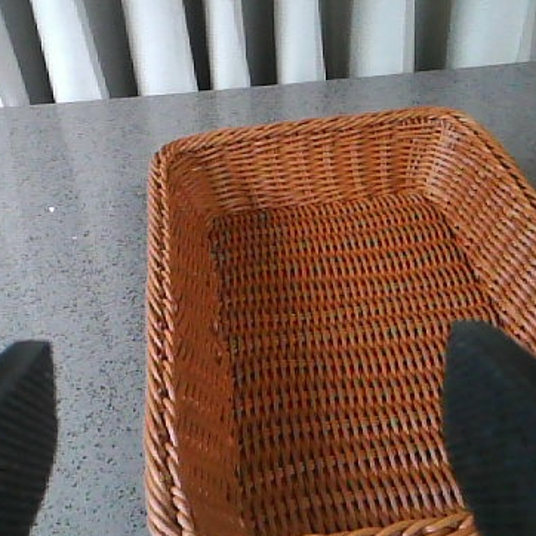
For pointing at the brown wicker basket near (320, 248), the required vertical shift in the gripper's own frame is down.
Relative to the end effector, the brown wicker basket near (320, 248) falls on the right.
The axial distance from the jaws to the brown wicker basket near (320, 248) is 0.354 meters.
